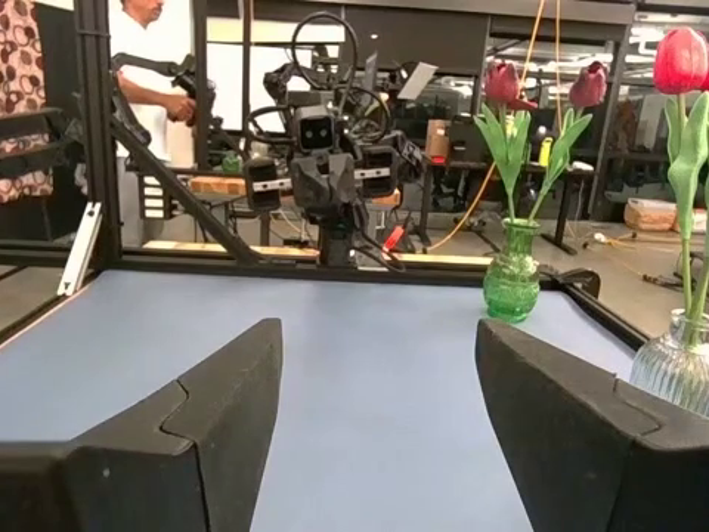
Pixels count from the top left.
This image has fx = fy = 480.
(1) As viewed from the wrist camera, by how much is the red tulip at [681, 49] above or below the gripper's line (cm)? Just the number. Positive means up.
Solution: 7.8
(2) L/R offset to the red tulip at [681, 49] from the tips (cm)? Just the number. Positive means right.
Solution: 23.4
(3) How much approach distance remains between the fingertips and the red tulip at [681, 49] (cm)? Just the number.
Solution: 28.4
